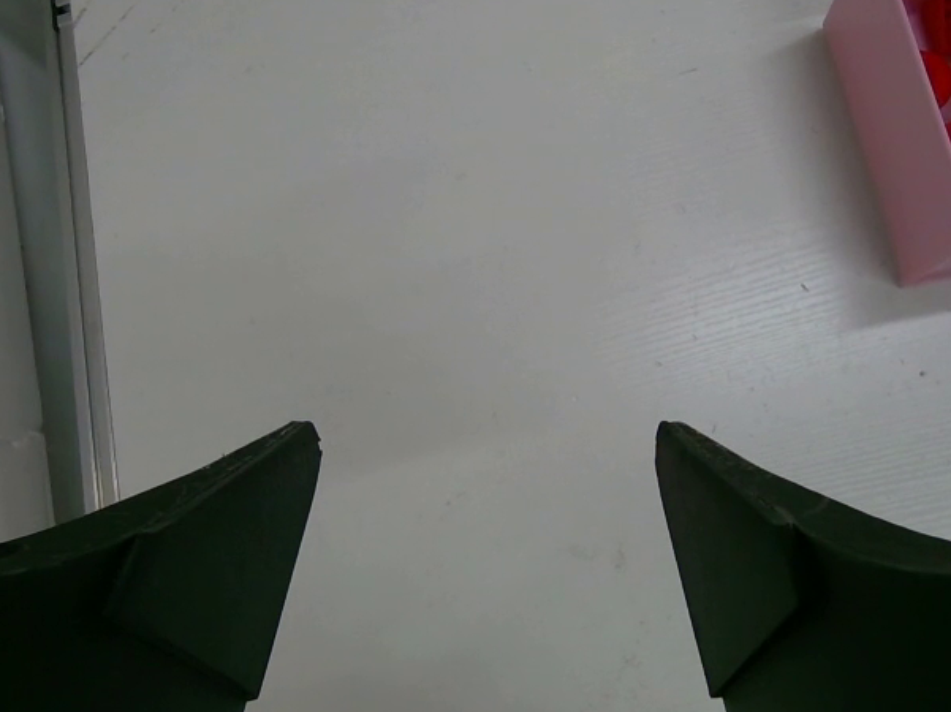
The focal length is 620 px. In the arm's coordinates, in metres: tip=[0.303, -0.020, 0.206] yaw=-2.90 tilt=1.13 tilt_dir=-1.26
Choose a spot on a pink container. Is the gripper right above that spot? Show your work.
Pink container: at (872, 22)
Spot straight below the gripper: (549, 479)
Gap right in the image ≈ 0.173 m
Gap up in the image ≈ 0.219 m
Image right, in the arm's axes = (cos(yaw), sin(yaw)) = (cos(-2.90), sin(-2.90)) = (-0.971, -0.239)
Image up, in the arm's axes = (-sin(yaw), cos(yaw)) = (0.239, -0.971)
Move = gap right * image right + gap up * image up = 0.173 * (-0.971, -0.239) + 0.219 * (0.239, -0.971) = (-0.116, -0.254) m
New position = tip + move = (0.303, -0.020) + (-0.116, -0.254) = (0.187, -0.274) m
Distance to move = sqrt((-0.116)^2 + (-0.254)^2) = 0.279 m
Lined up (within 0.02 m)? 0.279 >= 0.02, so no
